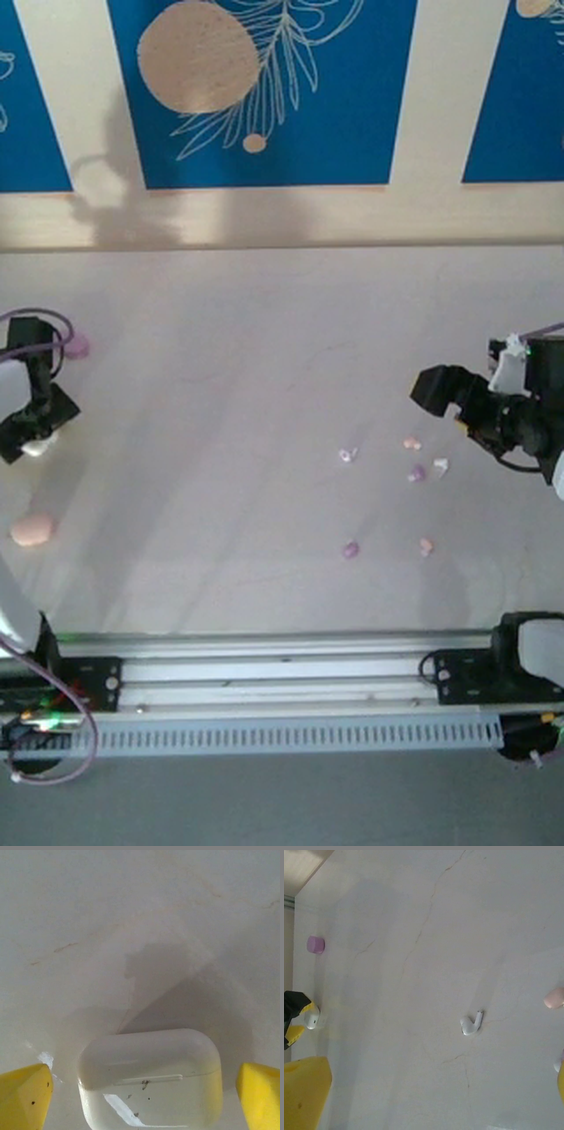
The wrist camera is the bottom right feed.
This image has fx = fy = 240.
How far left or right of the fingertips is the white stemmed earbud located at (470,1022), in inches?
Right: 1.2 inches
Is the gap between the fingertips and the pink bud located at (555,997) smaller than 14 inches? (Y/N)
Y
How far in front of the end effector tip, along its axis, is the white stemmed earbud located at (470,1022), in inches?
6.2 inches
